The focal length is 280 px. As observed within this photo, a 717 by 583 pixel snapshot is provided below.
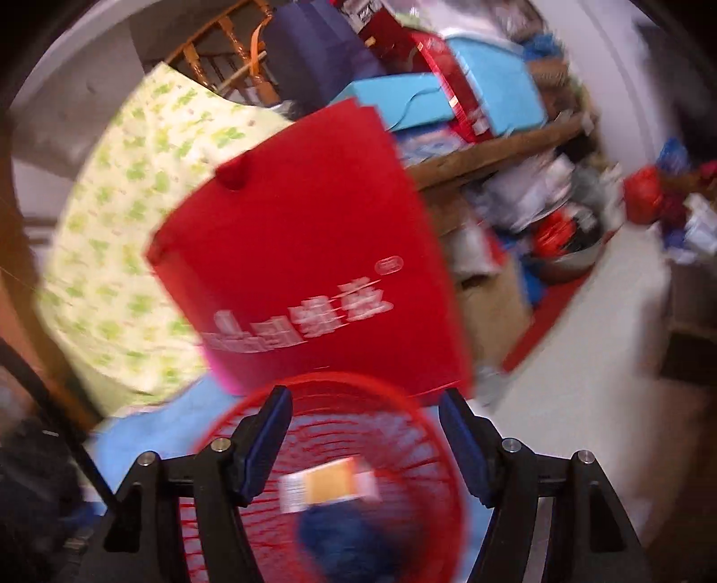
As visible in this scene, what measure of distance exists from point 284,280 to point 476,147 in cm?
51.3

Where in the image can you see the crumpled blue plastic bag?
(341,543)

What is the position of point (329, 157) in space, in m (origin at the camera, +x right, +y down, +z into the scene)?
(-0.024, -0.113, 0.171)

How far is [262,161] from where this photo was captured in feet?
0.551

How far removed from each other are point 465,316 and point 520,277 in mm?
327

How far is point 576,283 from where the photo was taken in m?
0.890

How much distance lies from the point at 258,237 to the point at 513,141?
2.239ft

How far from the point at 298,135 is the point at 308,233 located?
7.6cm

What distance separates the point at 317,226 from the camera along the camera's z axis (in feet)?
0.654

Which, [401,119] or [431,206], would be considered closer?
[401,119]

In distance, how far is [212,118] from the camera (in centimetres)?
59.1

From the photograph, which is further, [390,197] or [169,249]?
[169,249]

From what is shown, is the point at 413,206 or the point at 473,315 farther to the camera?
the point at 473,315

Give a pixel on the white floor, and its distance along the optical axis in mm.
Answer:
(583,359), 648 mm

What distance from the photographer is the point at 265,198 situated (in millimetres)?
185

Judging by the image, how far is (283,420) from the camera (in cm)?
10.2

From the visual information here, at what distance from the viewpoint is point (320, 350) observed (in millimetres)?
265

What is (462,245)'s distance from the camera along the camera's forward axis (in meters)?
0.624

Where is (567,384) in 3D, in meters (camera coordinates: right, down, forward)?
(0.594, 0.196, 0.625)

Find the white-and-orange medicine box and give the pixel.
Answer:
(330, 489)
